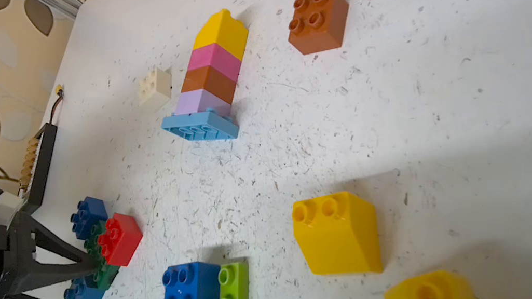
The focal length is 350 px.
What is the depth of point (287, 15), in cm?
28.3
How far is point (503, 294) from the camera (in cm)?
13.6
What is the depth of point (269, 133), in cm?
25.3
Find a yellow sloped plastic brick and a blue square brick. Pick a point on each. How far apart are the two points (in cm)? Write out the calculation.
Yellow sloped plastic brick: pixel (337, 238), depth: about 16.3 cm
Blue square brick: pixel (191, 283), depth: about 21.7 cm
Gap across the image: about 8.7 cm
Depth gap = 21.7 - 16.3 = 5.4 cm
Total distance = sqrt(gap across the image^2 + depth gap^2) = sqrt(8.7^2 + 5.4^2) = 10.2 cm
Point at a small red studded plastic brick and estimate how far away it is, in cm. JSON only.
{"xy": [122, 238], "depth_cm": 31.1}
